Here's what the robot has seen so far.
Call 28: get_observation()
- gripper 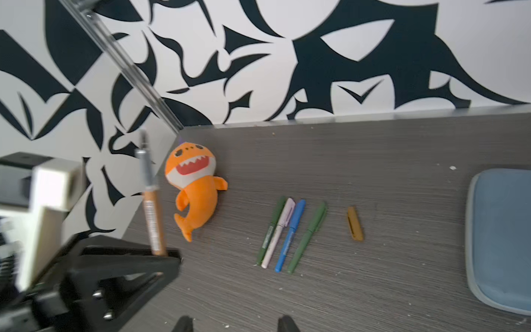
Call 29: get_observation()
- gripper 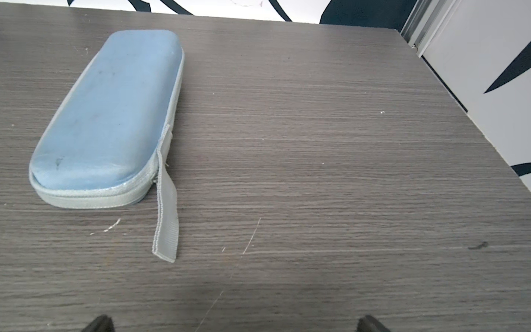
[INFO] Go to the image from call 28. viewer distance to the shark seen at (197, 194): 552 mm
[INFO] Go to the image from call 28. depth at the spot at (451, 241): 388 mm
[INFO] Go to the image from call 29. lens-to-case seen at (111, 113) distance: 160 mm
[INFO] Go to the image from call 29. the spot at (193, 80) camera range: 264 mm
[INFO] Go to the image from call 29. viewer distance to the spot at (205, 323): 128 mm
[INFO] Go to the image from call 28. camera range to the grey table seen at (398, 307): 360 mm
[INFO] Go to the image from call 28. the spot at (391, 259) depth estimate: 399 mm
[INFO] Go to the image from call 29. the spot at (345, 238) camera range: 177 mm
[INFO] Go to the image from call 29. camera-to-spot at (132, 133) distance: 152 mm
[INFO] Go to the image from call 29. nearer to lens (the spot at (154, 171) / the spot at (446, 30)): the spot at (154, 171)
